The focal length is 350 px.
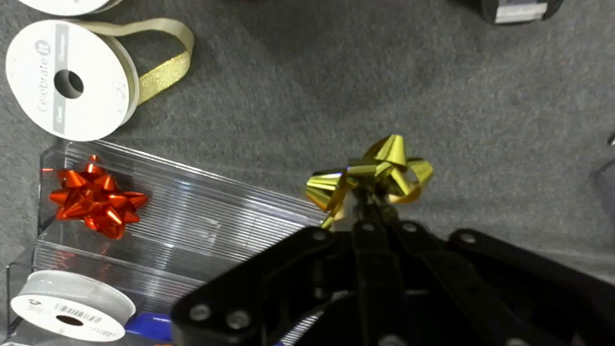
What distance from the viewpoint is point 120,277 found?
12.33 inches

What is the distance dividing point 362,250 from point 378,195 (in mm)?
56

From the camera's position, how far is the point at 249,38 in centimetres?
25.1

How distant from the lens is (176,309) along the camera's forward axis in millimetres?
85

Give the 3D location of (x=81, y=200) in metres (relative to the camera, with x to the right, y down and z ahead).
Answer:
(-0.173, 0.019, 0.271)

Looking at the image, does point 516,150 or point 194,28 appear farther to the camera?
point 516,150

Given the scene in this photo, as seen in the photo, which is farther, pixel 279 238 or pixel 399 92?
pixel 279 238

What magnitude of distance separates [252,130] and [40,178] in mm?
184

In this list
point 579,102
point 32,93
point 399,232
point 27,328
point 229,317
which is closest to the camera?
point 229,317

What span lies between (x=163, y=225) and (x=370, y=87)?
0.21m

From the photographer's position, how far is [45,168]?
0.29 metres

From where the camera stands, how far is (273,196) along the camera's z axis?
304mm

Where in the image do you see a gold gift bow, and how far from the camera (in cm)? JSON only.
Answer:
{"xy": [395, 151], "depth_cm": 16.1}

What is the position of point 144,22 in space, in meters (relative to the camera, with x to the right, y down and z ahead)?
(-0.111, -0.104, 0.242)

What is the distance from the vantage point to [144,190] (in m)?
0.30

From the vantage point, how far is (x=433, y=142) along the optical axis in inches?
11.24

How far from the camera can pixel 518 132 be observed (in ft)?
0.93

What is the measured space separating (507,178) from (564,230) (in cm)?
8.4
